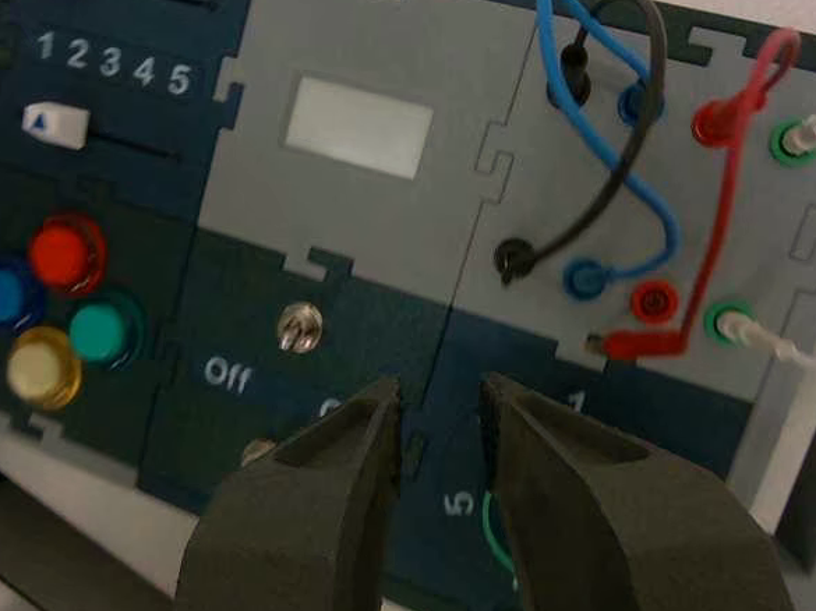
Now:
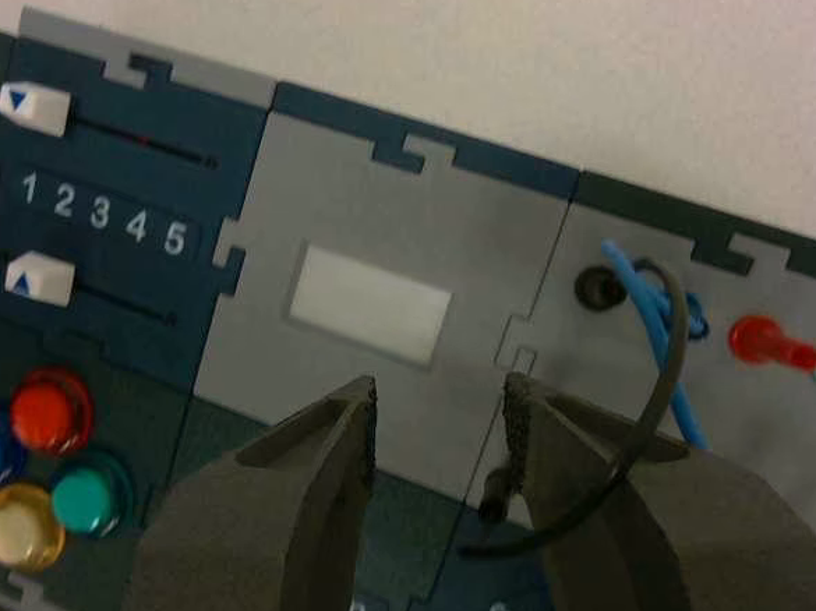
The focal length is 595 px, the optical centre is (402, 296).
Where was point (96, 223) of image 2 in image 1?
[106, 72]
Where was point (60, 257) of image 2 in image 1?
[74, 104]
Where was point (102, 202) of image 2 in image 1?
[112, 52]
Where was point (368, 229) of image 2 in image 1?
[356, 54]
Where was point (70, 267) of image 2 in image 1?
[83, 113]
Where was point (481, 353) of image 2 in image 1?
[463, 162]
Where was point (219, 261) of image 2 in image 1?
[220, 97]
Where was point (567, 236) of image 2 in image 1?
[538, 44]
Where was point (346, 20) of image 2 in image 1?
out of view
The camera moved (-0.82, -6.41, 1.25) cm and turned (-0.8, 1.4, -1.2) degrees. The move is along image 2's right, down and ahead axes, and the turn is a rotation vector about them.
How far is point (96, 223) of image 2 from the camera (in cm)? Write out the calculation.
In image 1: (106, 72)
Lens distortion: small
With the camera's turn undone = (106, 72) rotated by (0.8, -1.4, 1.2) degrees = (91, 53)
Parallax in y = 53 − 223 = -170 px
Pixels from centre = 53 − 296 = -243 px
Depth = (focal length × move down − pixels from centre × move ahead) / parallax = (595 × (-6.41) − (-243) × 1.25) / (-170) = (-3813.95 − (-303.75)) / (-170) = -3510.2 / (-170) = 20.6 cm
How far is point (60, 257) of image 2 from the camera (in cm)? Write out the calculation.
In image 1: (74, 104)
Lens distortion: small
With the camera's turn undone = (74, 104) rotated by (0.8, -1.4, 1.2) degrees = (57, 85)
Parallax in y = 85 − 257 = -172 px
Pixels from centre = 85 − 296 = -211 px
Depth = (focal length × move down − pixels from centre × move ahead) / parallax = (595 × (-6.41) − (-211) × 1.25) / (-172) = (-3813.95 − (-263.75)) / (-172) = -3550.2 / (-172) = 20.6 cm
